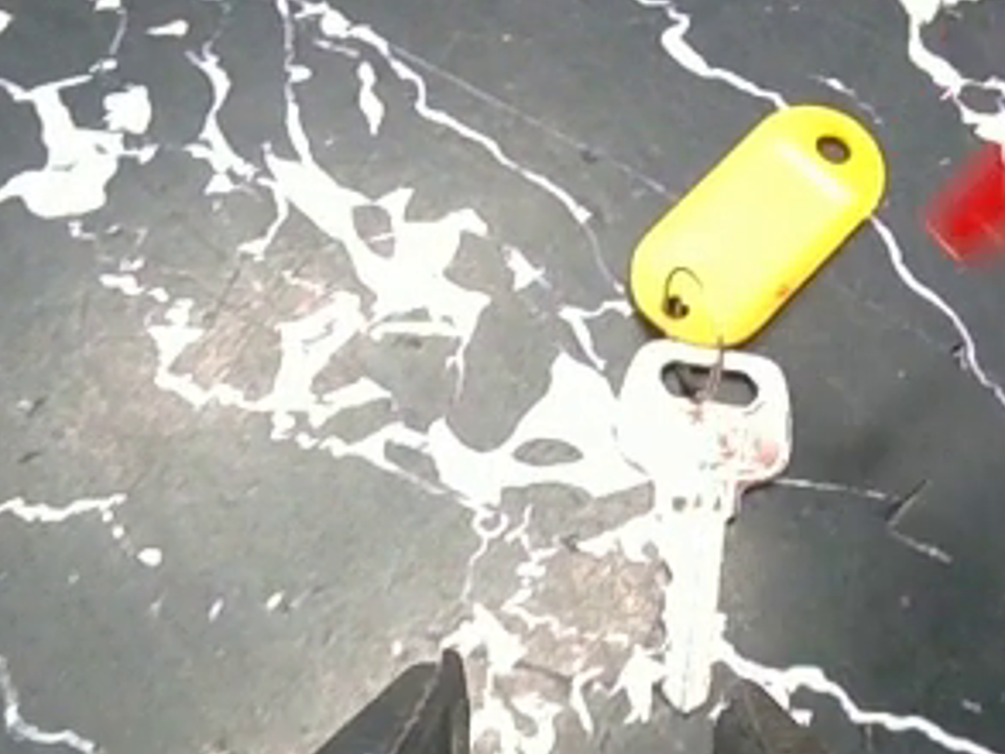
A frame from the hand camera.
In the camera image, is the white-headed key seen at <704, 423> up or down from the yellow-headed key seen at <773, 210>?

down

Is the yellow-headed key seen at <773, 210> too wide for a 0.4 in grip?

yes

